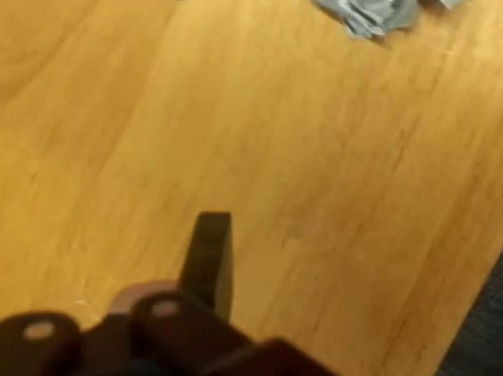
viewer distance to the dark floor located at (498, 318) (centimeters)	118.1
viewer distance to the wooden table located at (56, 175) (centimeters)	27.7
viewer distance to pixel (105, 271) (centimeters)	28.2
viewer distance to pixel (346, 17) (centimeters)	23.2
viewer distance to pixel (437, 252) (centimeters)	25.6
